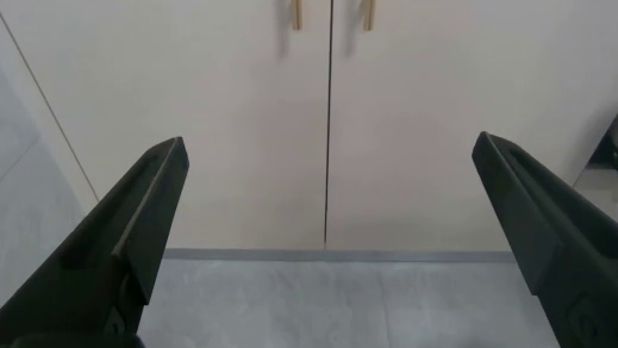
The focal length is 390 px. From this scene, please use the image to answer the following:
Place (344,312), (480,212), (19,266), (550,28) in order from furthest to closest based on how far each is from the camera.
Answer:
(344,312), (480,212), (19,266), (550,28)

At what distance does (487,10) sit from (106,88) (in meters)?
0.501

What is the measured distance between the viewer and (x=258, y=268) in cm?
88.2

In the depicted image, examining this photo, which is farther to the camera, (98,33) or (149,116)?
(149,116)

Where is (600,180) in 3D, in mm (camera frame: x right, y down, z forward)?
(482, 11, 631)

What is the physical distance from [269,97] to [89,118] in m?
0.270

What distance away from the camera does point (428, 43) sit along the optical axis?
475 millimetres

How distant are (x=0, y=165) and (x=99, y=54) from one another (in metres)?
0.205

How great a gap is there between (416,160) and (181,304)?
0.579m

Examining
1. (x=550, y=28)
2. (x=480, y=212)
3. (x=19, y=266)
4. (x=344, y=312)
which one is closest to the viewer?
(x=550, y=28)

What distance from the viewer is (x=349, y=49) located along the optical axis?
480mm

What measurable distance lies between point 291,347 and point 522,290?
1.677 ft

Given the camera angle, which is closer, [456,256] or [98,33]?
[98,33]

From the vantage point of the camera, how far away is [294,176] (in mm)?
634

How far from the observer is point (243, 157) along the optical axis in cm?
60.5

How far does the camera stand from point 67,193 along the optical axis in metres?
0.645

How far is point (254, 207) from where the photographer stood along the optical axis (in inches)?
27.04

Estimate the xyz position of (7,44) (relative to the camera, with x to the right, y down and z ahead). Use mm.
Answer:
(-387, -166, 477)

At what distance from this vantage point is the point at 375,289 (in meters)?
0.847

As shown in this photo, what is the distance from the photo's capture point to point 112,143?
0.587m

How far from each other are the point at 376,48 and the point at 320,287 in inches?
21.85

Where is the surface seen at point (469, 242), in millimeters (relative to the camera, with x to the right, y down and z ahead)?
(315, 134, 754)

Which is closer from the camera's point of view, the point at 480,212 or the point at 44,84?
the point at 44,84
